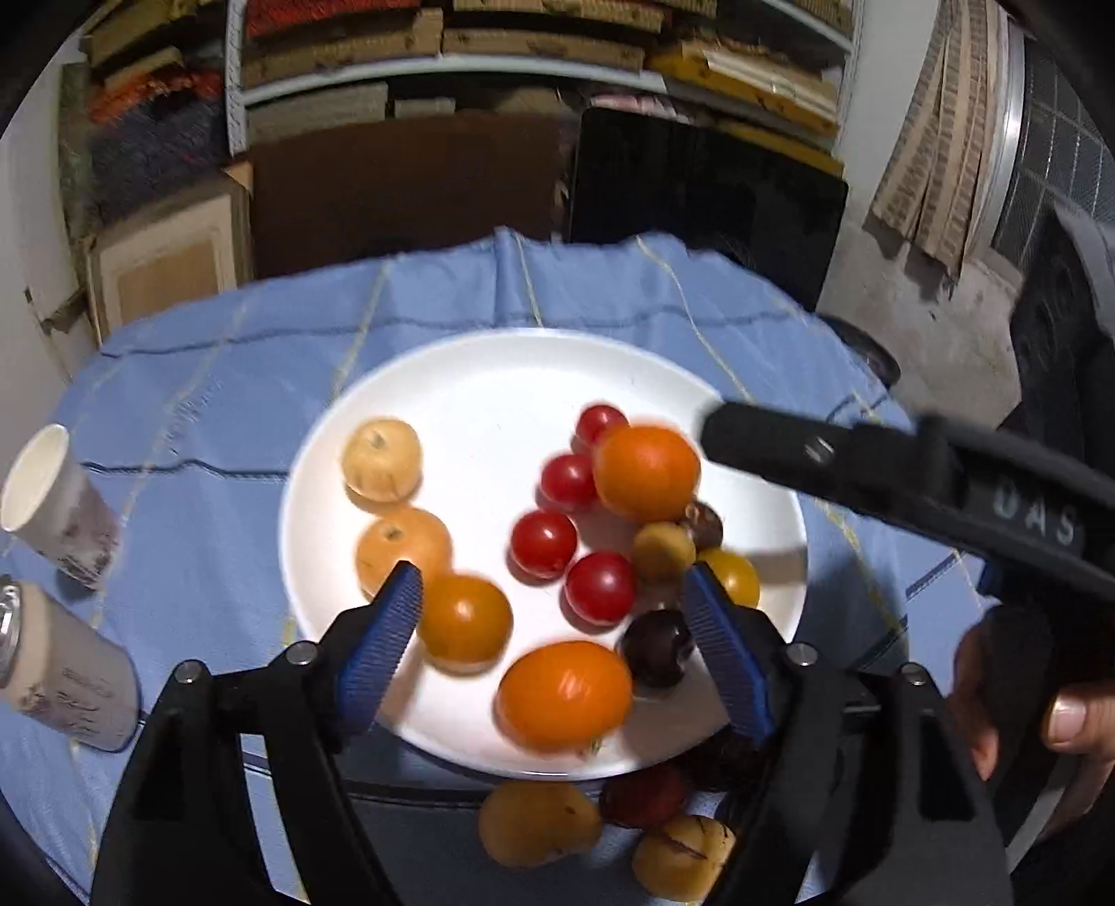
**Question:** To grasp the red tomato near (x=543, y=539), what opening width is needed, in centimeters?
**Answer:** About 3 centimeters.

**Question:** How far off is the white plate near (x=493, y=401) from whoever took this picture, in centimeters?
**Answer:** About 27 centimeters.

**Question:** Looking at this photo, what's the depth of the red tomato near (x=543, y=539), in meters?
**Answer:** About 0.18 meters.

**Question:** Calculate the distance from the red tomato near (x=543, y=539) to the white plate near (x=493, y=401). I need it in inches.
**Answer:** About 5 inches.

